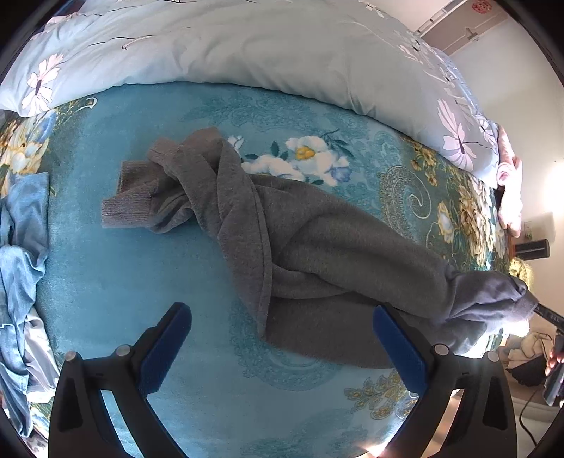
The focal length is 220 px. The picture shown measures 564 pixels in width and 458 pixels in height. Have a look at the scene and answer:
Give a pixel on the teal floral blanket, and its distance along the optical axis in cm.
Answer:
[105,267], 18.9 cm

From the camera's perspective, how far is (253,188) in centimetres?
21.3

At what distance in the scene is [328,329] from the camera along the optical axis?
24.2 cm

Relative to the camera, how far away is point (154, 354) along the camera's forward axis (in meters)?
0.07

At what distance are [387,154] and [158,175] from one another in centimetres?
35.9

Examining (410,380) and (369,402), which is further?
(369,402)

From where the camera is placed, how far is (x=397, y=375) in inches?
10.86

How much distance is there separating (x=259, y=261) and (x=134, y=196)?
145mm

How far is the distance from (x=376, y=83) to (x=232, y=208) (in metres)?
0.35

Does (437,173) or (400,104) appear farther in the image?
(437,173)

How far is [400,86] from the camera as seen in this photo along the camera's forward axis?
0.31m

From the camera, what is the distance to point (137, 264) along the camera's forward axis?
203 millimetres

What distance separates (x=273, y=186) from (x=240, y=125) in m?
0.11

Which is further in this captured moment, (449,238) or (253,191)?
(449,238)

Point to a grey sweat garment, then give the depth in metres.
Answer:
(335,240), 0.236 metres

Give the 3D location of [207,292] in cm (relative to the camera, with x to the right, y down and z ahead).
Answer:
(-8.0, 5.7, 22.1)

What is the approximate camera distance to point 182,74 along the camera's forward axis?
8.64 inches

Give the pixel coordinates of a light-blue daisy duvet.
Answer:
[246,45]

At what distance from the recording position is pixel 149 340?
7.0cm

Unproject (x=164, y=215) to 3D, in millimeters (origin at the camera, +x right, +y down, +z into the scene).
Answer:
(-116, -25, 194)
